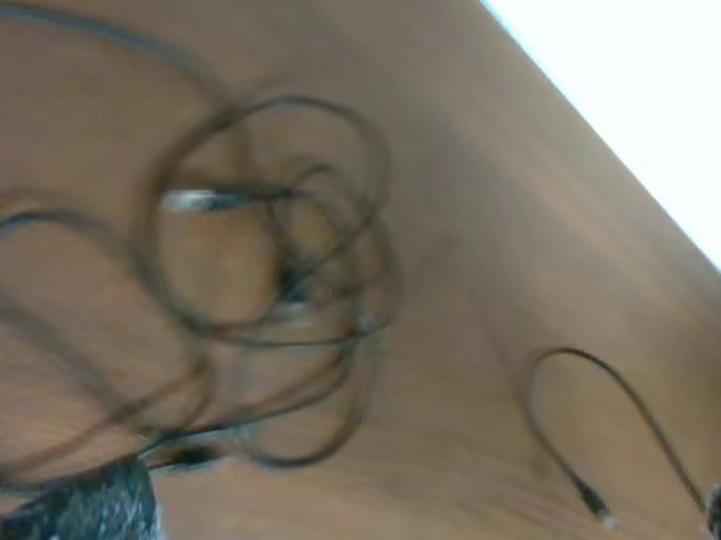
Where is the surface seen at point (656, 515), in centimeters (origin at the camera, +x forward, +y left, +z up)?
(54.9, -29.6, -24.7)

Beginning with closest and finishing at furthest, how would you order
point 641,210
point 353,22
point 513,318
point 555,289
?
point 353,22, point 513,318, point 555,289, point 641,210

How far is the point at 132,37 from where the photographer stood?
312 millimetres

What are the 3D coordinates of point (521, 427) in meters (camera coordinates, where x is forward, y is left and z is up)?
(0.443, -0.124, -0.122)

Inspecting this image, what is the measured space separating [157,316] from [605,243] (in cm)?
45.8

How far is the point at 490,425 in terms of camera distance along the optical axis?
1.378ft

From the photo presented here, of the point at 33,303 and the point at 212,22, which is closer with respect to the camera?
the point at 33,303

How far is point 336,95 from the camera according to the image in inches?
15.42

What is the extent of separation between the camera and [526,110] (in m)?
0.538

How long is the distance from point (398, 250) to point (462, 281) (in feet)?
0.210

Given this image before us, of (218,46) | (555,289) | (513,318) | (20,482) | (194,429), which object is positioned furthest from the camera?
(555,289)

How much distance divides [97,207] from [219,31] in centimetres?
12.6

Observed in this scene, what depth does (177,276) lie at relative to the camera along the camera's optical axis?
0.301 meters

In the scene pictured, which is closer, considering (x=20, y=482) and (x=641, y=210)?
(x=20, y=482)

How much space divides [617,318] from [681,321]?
0.549 ft

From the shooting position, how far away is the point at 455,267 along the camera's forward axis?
1.415 feet

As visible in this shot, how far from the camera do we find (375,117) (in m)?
0.410

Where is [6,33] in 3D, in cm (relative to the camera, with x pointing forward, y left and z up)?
(27.7, 14.8, 10.0)

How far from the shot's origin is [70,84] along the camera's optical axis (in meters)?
0.289

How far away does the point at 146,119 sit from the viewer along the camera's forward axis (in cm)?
30.8

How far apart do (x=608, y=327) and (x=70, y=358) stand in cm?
47.0

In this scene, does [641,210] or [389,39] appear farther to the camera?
[641,210]

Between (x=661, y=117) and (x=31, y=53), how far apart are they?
0.558m
